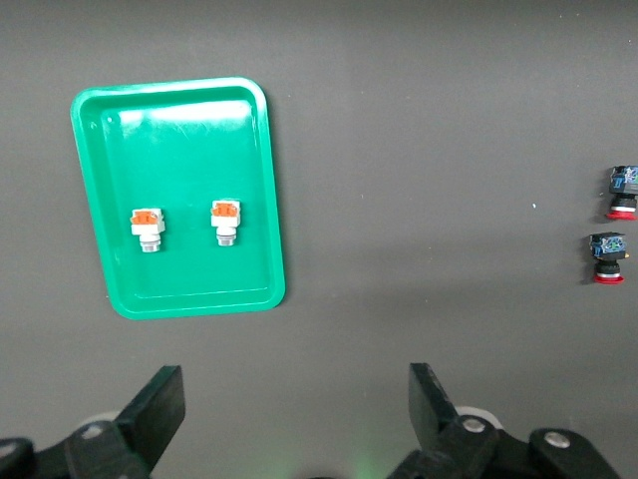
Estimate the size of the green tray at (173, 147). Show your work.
True span ≈ 33.3 cm
Edge pixels: (166, 82), (189, 316)
Apparent span = sqrt((189 - 166)^2 + (316 - 82)^2) = 235 px
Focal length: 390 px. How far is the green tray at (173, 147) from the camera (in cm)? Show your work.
Depth = focal length * true span / apparent span = 390 * 33.3 / 235 = 55.3 cm
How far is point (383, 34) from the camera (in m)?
0.525
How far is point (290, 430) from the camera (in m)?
0.666
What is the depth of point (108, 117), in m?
0.541
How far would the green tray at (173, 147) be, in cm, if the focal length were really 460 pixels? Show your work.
Depth = focal length * true span / apparent span = 460 * 33.3 / 235 = 65.2 cm
